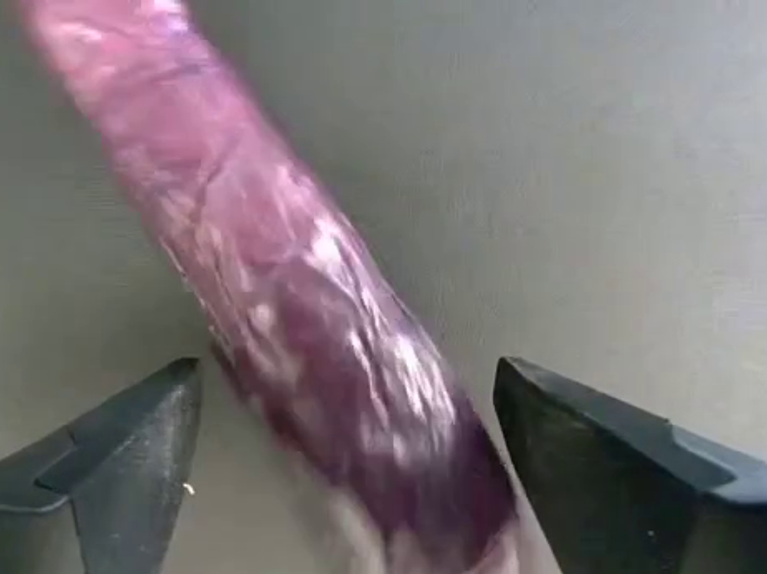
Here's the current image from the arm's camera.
(1) Do I correct left or right to get aligned with the eggplant at x=279, y=316?
[a] right
[b] left
Solution: b
(2) camera to the eggplant at x=279, y=316 distance pls
[a] 0.061 m
[b] 0.094 m
[c] 0.039 m
Solution: b
